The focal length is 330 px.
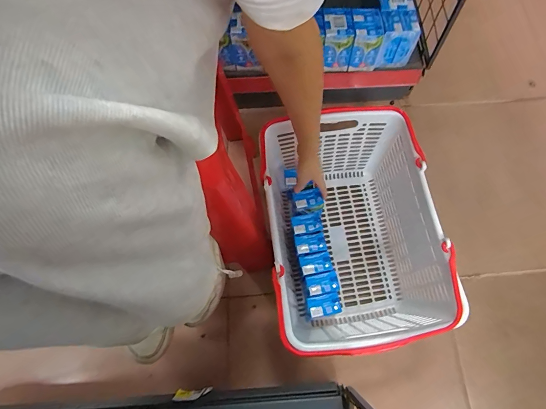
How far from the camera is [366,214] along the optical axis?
30.92 inches

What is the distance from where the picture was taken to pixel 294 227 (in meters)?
0.688

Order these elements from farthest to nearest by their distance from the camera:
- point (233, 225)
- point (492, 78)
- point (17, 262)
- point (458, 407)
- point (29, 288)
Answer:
point (492, 78), point (458, 407), point (233, 225), point (29, 288), point (17, 262)

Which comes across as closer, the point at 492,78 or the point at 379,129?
the point at 379,129

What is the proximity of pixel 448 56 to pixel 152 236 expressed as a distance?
1.123 m

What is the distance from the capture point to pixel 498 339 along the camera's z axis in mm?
699

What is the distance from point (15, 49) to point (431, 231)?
588 millimetres

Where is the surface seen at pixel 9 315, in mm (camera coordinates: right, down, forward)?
(-205, 87, 282)

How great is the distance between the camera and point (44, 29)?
16.2 centimetres

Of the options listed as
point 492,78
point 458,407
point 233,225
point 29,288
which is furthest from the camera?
point 492,78

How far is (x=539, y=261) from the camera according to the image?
73.3 cm

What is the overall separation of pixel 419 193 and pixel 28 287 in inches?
22.54

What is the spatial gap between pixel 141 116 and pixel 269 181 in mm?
421

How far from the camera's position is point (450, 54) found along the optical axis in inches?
39.58

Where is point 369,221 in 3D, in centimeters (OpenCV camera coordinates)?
(23.8, 4.1, 77.8)

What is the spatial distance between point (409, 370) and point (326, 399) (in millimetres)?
262

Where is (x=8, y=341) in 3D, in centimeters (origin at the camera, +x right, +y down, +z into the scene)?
(-21.9, 11.5, 30.0)

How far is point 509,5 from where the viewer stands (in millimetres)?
946

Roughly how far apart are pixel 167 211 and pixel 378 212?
63.5cm

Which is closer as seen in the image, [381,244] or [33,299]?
[33,299]

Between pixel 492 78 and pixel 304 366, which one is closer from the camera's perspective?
pixel 304 366

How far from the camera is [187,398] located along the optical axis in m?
0.577

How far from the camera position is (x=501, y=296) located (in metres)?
0.723
